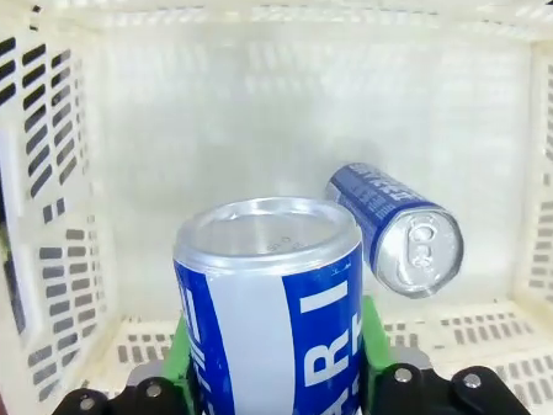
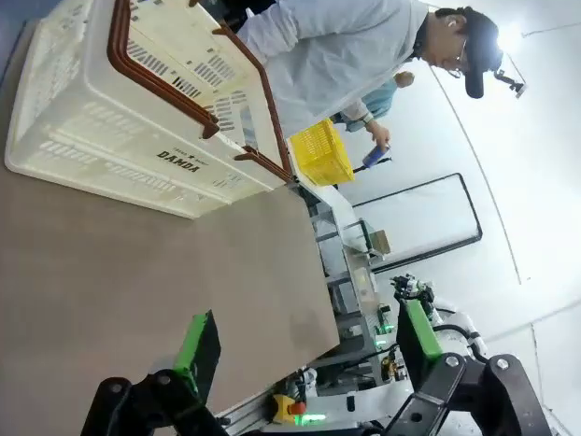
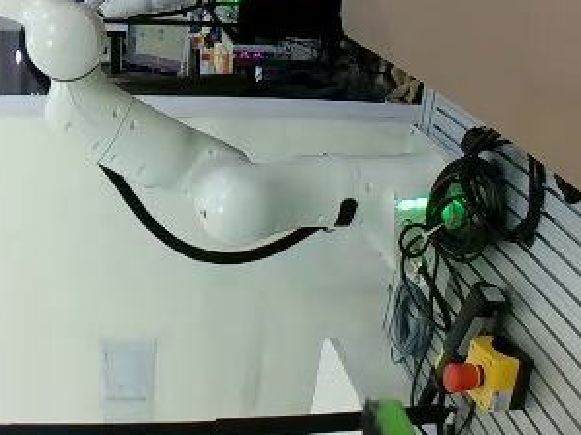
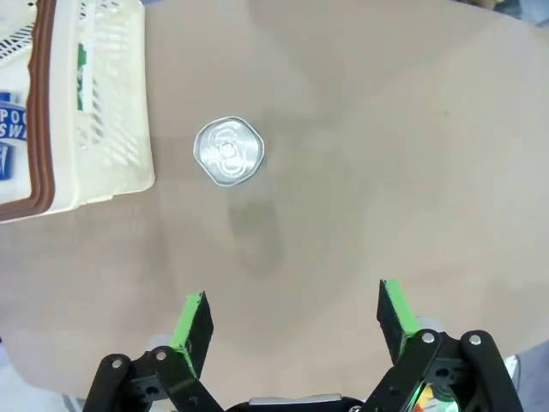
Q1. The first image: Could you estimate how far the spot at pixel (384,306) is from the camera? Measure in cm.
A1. From the lens, the spot at pixel (384,306) is about 36.9cm away.

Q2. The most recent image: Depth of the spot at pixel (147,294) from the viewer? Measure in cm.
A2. Along the camera's viewing axis, the spot at pixel (147,294) is 37.8cm out.

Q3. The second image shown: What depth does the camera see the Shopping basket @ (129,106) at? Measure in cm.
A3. The distance between the lens and the Shopping basket @ (129,106) is 27.2cm.

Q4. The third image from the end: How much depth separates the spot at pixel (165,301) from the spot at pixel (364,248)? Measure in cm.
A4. Relative to the camera, the spot at pixel (364,248) is deeper than the spot at pixel (165,301) by 284.0cm.

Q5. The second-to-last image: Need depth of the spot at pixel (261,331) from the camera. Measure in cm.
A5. The depth of the spot at pixel (261,331) is 213.6cm.

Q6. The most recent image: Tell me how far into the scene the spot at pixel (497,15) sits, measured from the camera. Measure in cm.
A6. From where the picture was taken, the spot at pixel (497,15) is about 33.3cm away.

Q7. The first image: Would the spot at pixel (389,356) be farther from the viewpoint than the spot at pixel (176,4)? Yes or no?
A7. no

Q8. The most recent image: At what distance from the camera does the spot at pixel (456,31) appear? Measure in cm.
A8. The photo places the spot at pixel (456,31) at a depth of 33.9cm.

